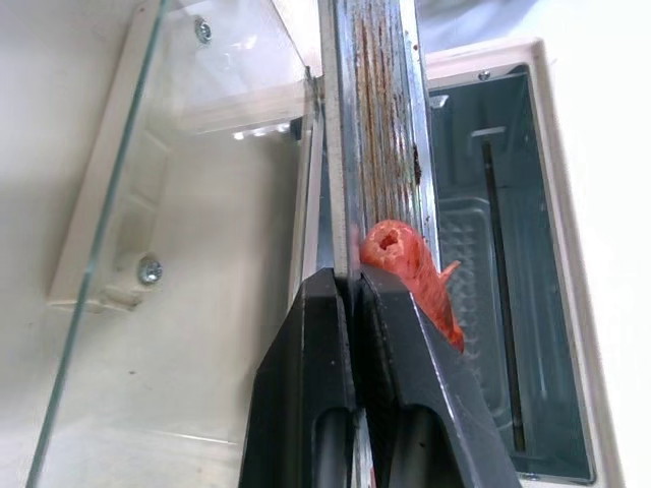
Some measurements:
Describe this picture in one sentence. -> Black gripper jaws are next to a reddish sausage on a stained, ridged metal piece, with a clear glass panel on the left and a dark, pale-rimmed compartment on the right.
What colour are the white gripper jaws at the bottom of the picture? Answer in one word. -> Black
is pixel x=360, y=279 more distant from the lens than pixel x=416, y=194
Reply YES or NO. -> NO
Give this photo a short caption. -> Sausage beside a robot gripper
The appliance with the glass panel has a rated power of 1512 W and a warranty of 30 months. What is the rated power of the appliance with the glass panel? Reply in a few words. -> 1512 W
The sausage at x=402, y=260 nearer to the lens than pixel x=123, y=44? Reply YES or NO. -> YES
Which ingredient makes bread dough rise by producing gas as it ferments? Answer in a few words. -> Yeast
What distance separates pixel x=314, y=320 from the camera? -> 0.070 metres
